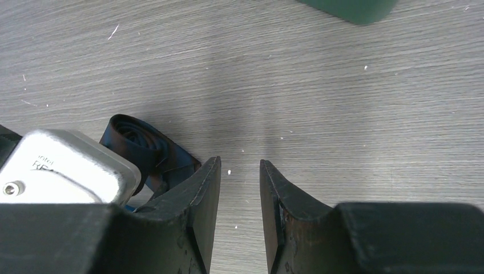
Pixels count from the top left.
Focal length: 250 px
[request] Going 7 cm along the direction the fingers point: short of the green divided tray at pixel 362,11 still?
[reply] yes
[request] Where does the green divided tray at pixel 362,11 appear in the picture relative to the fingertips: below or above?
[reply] above
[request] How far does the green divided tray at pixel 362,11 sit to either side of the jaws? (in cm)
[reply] right: 11 cm
